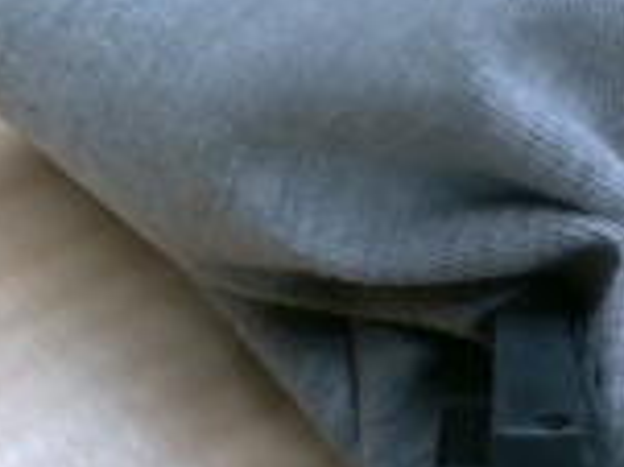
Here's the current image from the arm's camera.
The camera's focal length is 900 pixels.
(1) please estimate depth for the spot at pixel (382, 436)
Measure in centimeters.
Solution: 9.8 centimeters
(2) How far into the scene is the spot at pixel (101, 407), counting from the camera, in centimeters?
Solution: 12.4 centimeters
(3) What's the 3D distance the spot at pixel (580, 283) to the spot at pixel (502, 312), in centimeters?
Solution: 0.9 centimeters
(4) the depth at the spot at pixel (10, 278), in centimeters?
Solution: 13.4 centimeters
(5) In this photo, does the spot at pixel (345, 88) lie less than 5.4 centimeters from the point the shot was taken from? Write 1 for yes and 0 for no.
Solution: 0
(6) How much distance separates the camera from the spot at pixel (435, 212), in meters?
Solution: 0.089 meters
